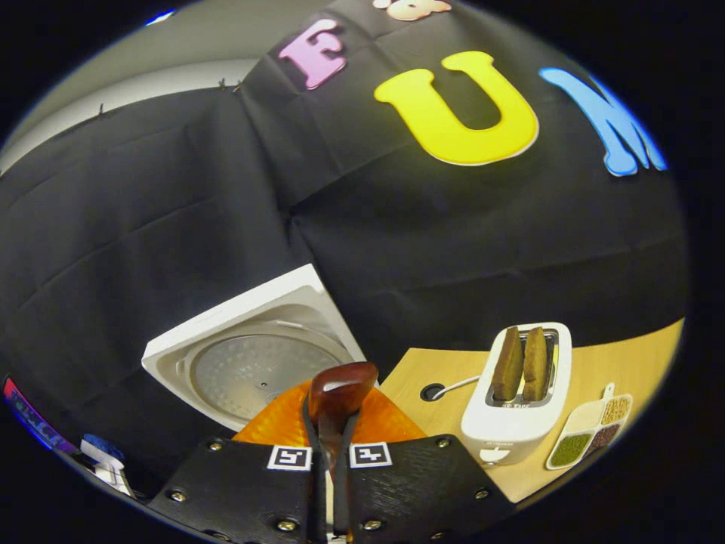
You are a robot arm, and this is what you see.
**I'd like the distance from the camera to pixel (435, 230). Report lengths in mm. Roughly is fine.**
512mm

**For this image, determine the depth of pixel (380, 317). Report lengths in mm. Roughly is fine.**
666mm

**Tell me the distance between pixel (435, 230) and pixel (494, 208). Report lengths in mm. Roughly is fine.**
144mm

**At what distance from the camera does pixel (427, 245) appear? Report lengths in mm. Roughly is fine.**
537mm

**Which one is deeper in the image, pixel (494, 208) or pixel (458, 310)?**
Pixel (458, 310)

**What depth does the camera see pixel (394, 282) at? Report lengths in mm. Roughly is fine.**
616mm

